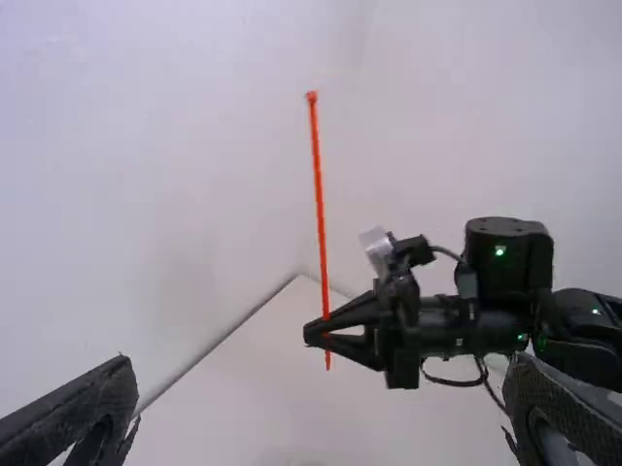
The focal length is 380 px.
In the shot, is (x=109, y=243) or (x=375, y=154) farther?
(x=375, y=154)

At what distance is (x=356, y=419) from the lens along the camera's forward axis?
0.727 metres

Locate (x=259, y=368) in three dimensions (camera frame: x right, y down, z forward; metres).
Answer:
(-0.122, 0.270, 0.776)

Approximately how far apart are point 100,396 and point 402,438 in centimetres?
75.9

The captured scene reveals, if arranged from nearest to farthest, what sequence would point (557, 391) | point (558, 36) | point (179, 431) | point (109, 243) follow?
point (557, 391) < point (109, 243) < point (179, 431) < point (558, 36)

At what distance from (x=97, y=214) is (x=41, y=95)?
0.456 feet

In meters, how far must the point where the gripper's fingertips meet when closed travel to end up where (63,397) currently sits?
0.054

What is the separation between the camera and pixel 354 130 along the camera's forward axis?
3.103 feet

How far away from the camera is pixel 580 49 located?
71.2 centimetres

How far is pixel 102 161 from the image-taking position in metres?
0.402

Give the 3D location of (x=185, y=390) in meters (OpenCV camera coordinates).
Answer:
(-0.243, 0.279, 0.681)

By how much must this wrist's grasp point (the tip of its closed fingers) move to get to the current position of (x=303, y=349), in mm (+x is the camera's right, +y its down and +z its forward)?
(-36, 223, 765)

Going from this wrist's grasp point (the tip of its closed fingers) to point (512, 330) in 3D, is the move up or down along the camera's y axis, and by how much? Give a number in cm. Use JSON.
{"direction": "down", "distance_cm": 4.8}

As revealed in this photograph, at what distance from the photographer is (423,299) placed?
35.5 centimetres

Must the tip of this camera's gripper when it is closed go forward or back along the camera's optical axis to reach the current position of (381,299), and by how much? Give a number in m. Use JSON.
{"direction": "forward", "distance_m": 0.243}

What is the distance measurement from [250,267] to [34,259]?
0.474 meters

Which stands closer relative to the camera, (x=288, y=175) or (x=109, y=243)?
(x=109, y=243)

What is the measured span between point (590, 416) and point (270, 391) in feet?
2.396

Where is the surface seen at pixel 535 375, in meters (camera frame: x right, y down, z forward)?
(0.047, 0.030, 0.082)

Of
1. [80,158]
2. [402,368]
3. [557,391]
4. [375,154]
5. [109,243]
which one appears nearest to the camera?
[557,391]

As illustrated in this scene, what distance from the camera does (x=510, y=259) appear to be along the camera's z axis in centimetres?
31.6

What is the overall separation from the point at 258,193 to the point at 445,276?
21.17 inches

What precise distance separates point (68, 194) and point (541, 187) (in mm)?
856

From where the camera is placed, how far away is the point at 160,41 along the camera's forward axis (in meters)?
0.409

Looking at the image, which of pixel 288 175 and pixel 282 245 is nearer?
pixel 288 175

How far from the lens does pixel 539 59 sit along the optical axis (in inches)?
29.25

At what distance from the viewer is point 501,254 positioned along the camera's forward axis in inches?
12.44
